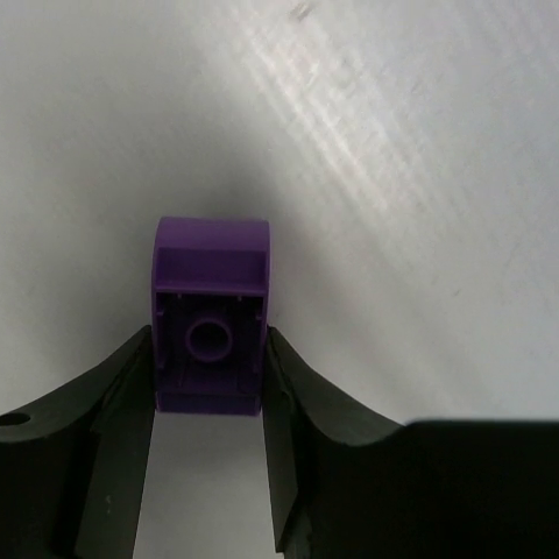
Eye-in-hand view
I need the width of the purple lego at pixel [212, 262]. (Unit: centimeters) approx. 3.0 cm
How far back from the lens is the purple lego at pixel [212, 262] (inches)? approx. 4.8 in
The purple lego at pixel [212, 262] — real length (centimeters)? approx. 5.6 cm
